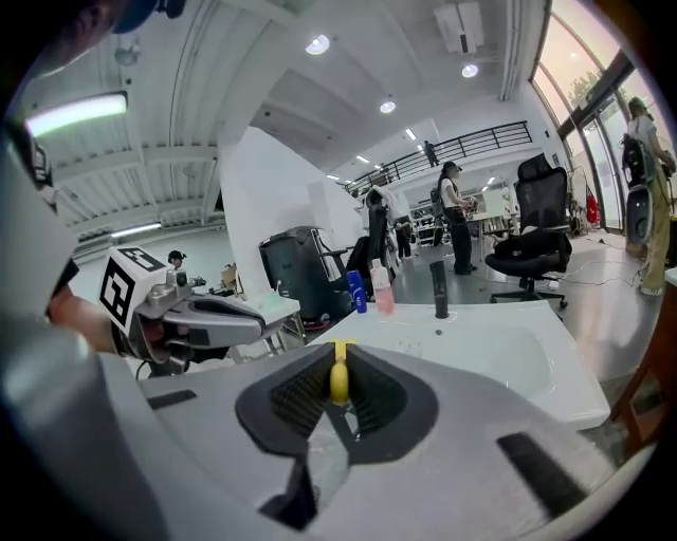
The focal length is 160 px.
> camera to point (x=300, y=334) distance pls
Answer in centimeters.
97.8
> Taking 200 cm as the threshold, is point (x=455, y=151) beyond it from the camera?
yes
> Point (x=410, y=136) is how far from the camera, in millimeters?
4323
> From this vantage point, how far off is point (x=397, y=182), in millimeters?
5297
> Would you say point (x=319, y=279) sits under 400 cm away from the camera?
yes
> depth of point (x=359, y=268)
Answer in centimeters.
135.2
